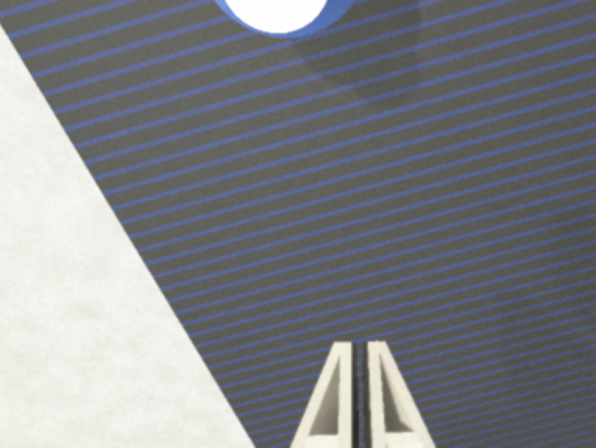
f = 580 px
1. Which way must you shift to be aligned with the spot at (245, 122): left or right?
Left.
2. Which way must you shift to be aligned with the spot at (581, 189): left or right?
Right.
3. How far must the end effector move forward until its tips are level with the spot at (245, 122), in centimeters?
21.9cm.
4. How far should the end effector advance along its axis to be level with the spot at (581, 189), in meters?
0.228m.
